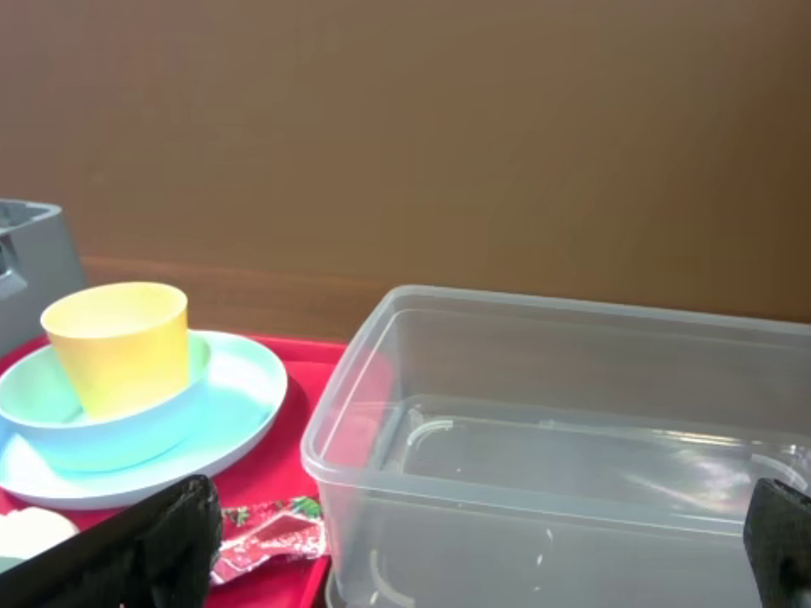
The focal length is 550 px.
To centre the red tray at pixel (x=264, y=478), which direction would be counterproductive to pan, left or right? -> right
After turning this image 90 degrees to the left, is the red tray at pixel (x=264, y=478) in the top or bottom half? -> bottom
